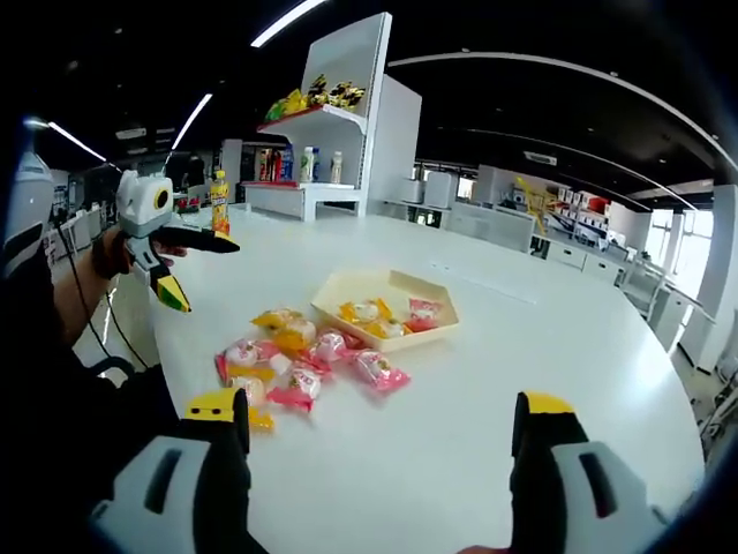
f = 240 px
In camera coordinates, the round white table @ (555,346) has a depth of 31.2cm.
Relative to the cream hexagonal bowl @ (360,284), the spot at pixel (375,237) is further back by 42.0cm.
The nearer to the camera, of the spot at pixel (353,158) and the spot at pixel (524,267), is the spot at pixel (524,267).
The camera sees the spot at pixel (351,133) at a depth of 110.2cm.
Comparing how far the spot at pixel (488,329) and the spot at pixel (400,164) are from the camera, the nearer is the spot at pixel (488,329).
The cream hexagonal bowl @ (360,284) and the spot at pixel (498,392) are 28.8cm apart.
The image puts the spot at pixel (498,392) at a depth of 22.7cm.
